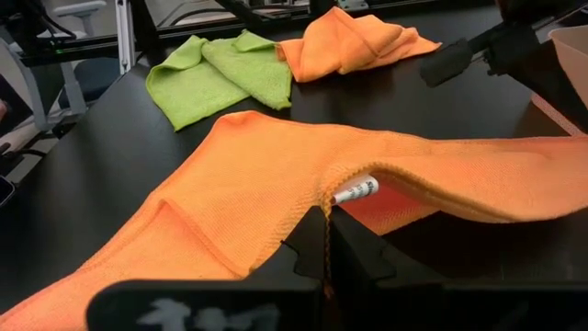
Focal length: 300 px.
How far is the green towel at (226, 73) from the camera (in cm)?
43.5
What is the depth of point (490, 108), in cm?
31.5
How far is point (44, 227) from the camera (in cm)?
26.6
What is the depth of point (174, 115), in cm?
37.5
